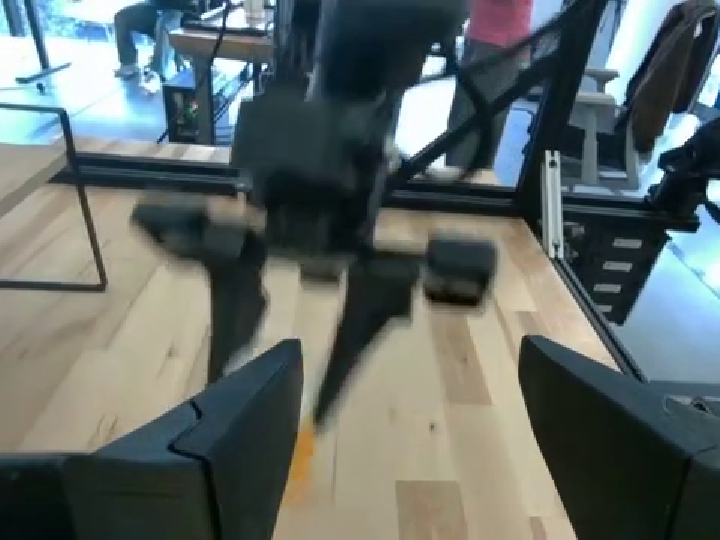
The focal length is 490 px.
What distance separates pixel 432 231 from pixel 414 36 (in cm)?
46.3

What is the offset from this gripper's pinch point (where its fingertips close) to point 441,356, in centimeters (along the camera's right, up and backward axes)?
(6.6, -6.2, -35.0)

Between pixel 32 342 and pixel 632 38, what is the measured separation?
382.7 cm

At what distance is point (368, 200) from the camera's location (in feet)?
0.751

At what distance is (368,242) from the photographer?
0.238 metres

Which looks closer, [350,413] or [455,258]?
[455,258]

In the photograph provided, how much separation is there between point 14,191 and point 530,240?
58.7 cm

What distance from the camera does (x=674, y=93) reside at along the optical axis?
6.549ft

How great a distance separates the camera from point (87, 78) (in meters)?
3.882

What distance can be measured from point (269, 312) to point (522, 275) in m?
0.314

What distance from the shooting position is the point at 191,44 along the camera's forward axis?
5.877 ft

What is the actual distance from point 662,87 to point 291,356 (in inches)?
95.07

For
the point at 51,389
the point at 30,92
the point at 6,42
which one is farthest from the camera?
the point at 6,42

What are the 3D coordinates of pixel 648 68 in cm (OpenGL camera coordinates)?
(121.1, 84.6, -201.0)

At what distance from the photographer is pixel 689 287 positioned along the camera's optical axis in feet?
7.751

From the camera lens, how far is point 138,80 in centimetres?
378.8

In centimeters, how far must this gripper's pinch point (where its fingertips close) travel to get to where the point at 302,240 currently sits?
13.7

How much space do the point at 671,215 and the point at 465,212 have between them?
0.332 metres

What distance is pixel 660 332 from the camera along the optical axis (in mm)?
2022

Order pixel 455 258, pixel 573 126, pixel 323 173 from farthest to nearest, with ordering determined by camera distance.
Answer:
pixel 573 126 → pixel 455 258 → pixel 323 173

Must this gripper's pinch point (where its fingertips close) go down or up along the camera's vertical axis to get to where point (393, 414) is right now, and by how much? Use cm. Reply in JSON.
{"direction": "down", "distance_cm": 9.8}

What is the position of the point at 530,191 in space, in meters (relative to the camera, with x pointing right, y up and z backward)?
(0.250, 0.115, -0.710)

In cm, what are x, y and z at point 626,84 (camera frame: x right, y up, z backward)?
(122.4, 85.1, -220.8)

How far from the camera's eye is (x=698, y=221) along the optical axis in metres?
0.753

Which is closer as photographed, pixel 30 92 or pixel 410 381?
pixel 410 381

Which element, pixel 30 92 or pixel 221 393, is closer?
pixel 221 393

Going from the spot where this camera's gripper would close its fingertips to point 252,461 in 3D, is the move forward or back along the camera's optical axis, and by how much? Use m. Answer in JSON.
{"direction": "back", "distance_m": 0.037}
